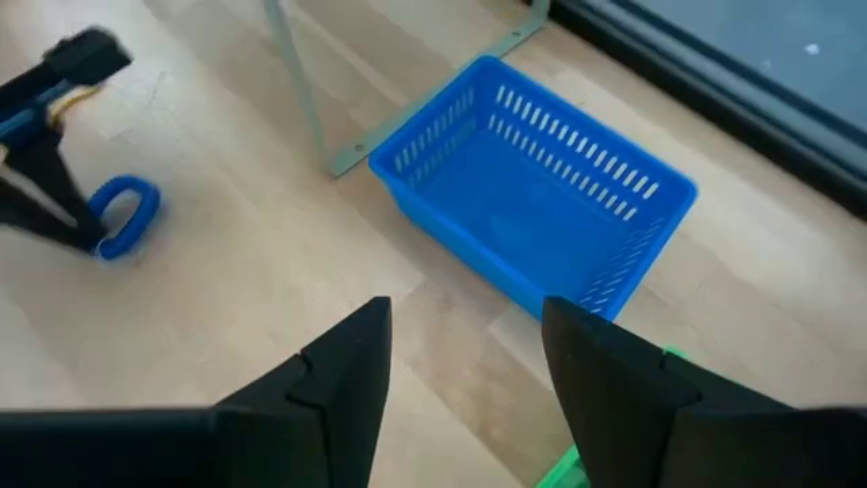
**Question:** Check the distance from my fingertips to the blue basket @ x=537, y=194.
**Answer:** approximately 8.2 inches

